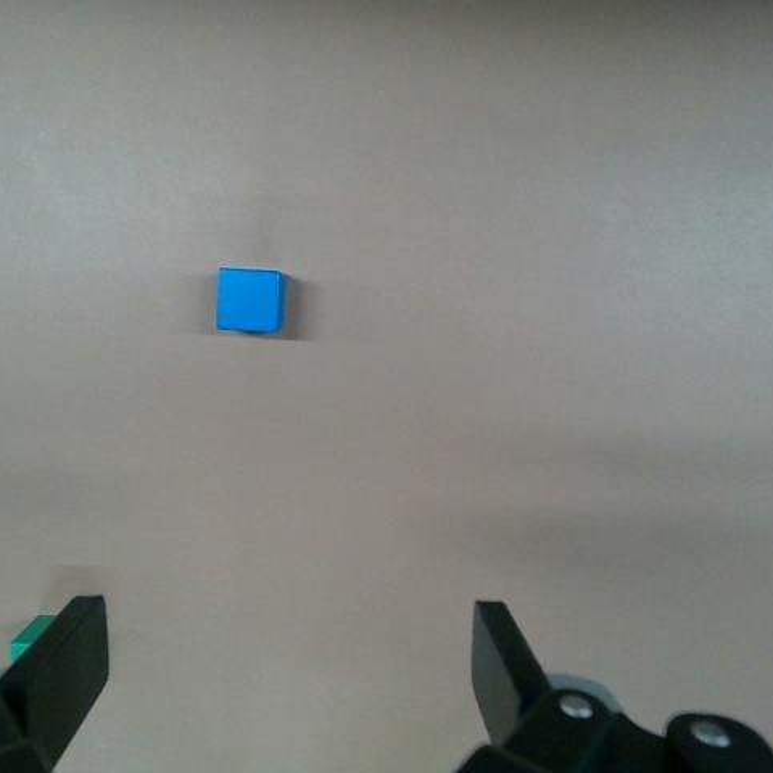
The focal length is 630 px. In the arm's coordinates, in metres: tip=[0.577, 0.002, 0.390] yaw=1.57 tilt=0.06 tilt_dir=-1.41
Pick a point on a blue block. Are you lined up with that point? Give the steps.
Blue block: pixel (248, 305)
Spot straight below the gripper: (347, 401)
Offset right in the picture ≈ -0.075 m
Offset up in the picture ≈ 0.084 m
Picture right, in the arm's axes = (cos(yaw), sin(yaw)) = (cos(1.57), sin(1.57)) = (0.001, 1.000)
Picture up, in the arm's axes = (-sin(yaw), cos(yaw)) = (-1.000, 0.001)
Move = offset right × picture right + offset up × picture up = -0.075 × (0.001, 1.000) + 0.084 × (-1.000, 0.001) = (-0.084, -0.075) m
Target = tip + move = (0.577, 0.002) + (-0.084, -0.075) = (0.493, -0.073) m
Distance to move = √((-0.084)² + (-0.075)²) = 0.113 m
Lined up (within 0.02 m)? 0.113 ≥ 0.02, so no
